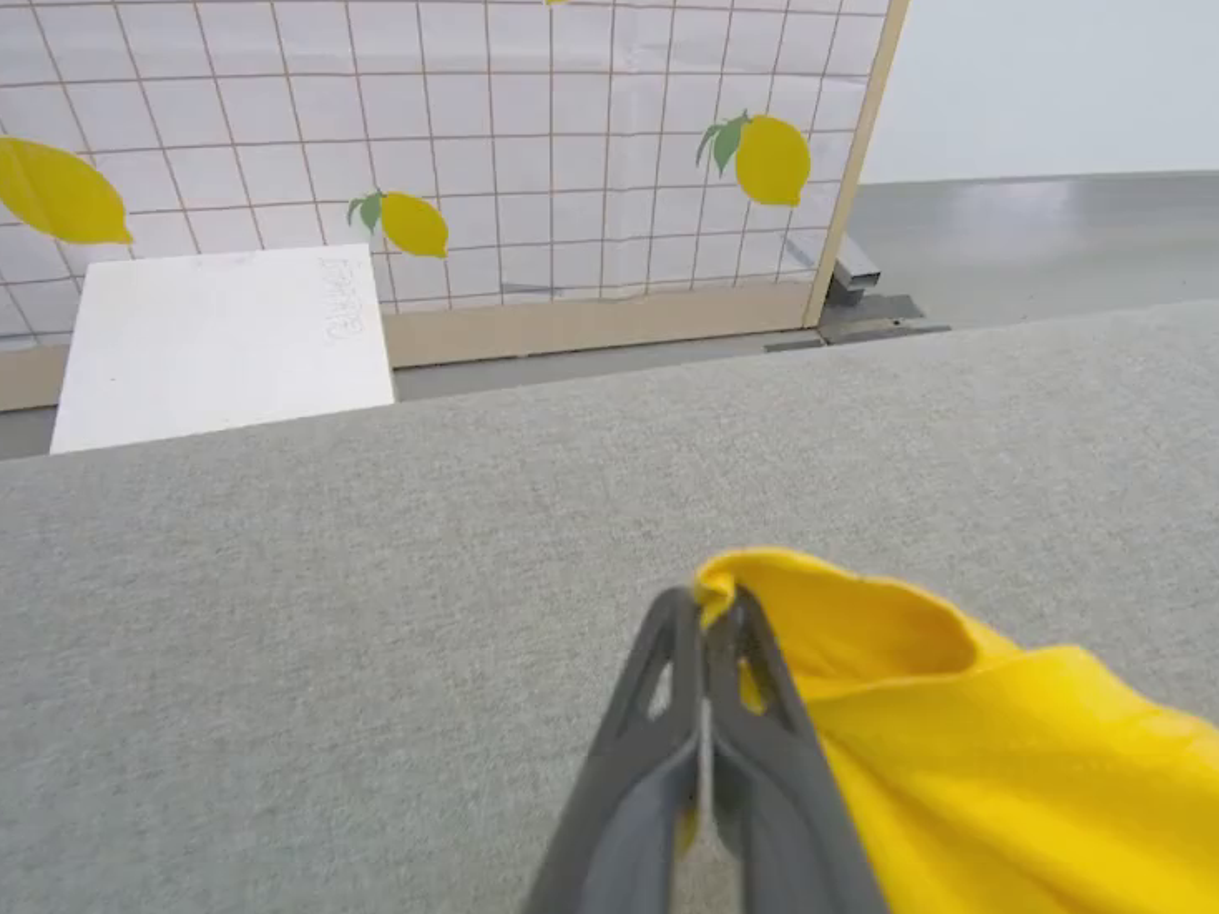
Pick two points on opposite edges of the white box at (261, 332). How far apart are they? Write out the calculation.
True size ~ 22.5 cm
Edges: (67, 360), (381, 315)
Apparent size = sqrt((381 - 67)**2 + (360 - 315)**2) = 317 px
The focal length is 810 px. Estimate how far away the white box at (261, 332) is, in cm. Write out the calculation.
Depth = focal length * true size / apparent size = 810 * 22.5 / 317 = 57.5 cm
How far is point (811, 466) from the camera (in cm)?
27.6
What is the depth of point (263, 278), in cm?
65.8
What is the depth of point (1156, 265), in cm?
112.6
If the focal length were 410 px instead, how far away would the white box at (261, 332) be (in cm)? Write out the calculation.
Depth = focal length * true size / apparent size = 410 * 22.5 / 317 = 29.1 cm
